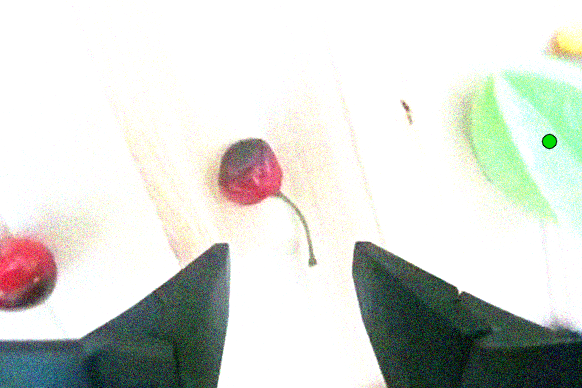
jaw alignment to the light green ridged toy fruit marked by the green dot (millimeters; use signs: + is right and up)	(92, 24)
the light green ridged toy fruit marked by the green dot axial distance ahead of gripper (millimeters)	38
